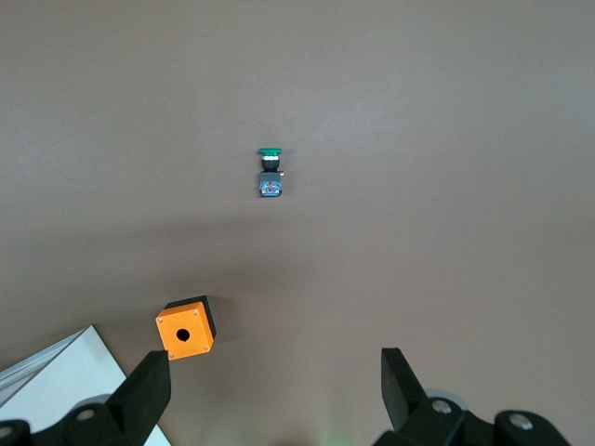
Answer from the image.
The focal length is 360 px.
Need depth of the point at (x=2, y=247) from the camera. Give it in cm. Roughly 61.0 centimetres from the viewpoint.
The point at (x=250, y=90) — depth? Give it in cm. Looks like 58.0 centimetres.
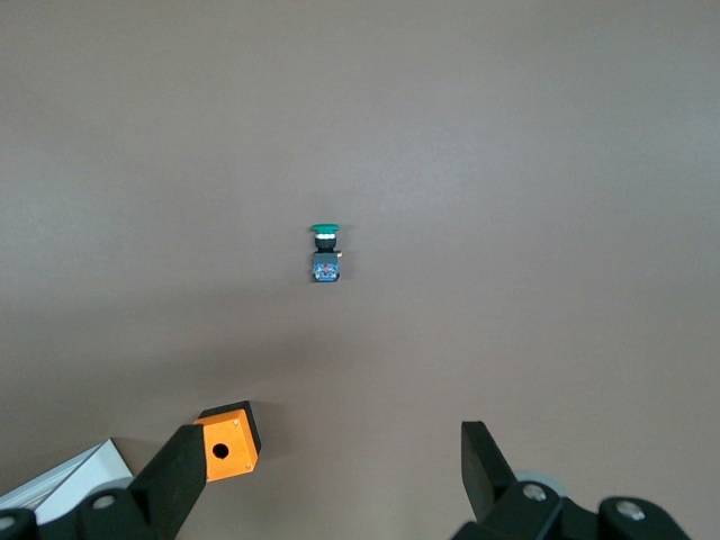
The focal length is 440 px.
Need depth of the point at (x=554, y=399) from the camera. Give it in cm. Roughly 65.8 centimetres from the viewpoint.
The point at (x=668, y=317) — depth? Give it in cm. Looks like 64.9 centimetres.
